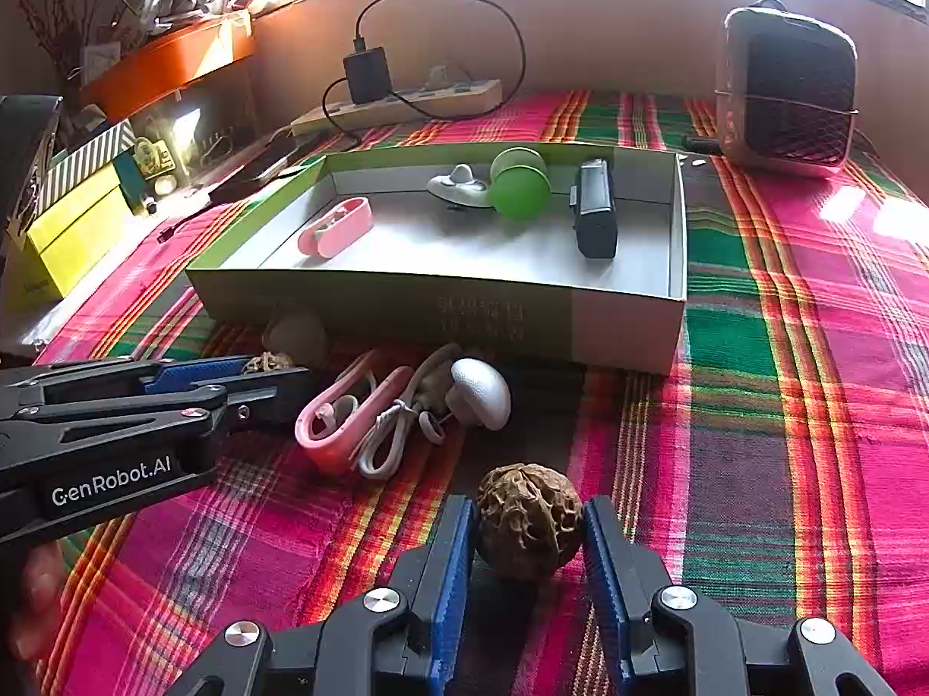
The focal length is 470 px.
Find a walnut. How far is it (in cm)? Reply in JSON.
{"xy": [532, 526], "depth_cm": 10.6}
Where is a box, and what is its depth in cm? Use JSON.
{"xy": [469, 289], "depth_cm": 16.0}
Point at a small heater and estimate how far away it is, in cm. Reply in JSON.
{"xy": [785, 74], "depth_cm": 23.3}
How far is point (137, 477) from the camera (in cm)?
7.7
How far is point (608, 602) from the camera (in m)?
0.080
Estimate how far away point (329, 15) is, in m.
0.439
